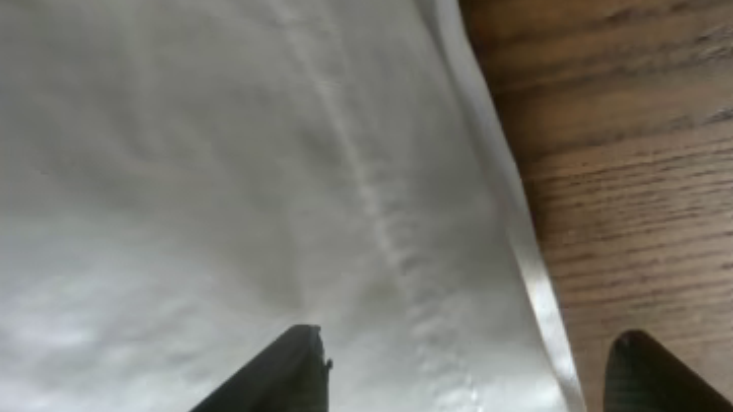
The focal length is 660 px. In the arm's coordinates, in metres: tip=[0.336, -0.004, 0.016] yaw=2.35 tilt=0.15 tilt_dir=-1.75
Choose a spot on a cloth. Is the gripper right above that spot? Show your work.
Cloth: at (167, 159)
Spot straight below the gripper: (476, 270)
Error right in the image ≈ -0.056 m
Error up in the image ≈ 0.019 m
Image right, in the arm's axes = (cos(yaw), sin(yaw)) = (cos(2.35), sin(2.35)) = (-0.703, 0.711)
Image up, in the arm's axes = (-sin(yaw), cos(yaw)) = (-0.711, -0.703)
Move = error right × image right + error up × image up = -0.056 × (-0.703, 0.711) + 0.019 × (-0.711, -0.703) = (0.026, -0.053) m
Target = tip + move = (0.336, -0.004) + (0.026, -0.053) = (0.362, -0.057) m
Length of the move = √(0.026² + (-0.053)²) = 0.059 m
Lined up (within 0.02 m)? 0.059 ≥ 0.02, so no
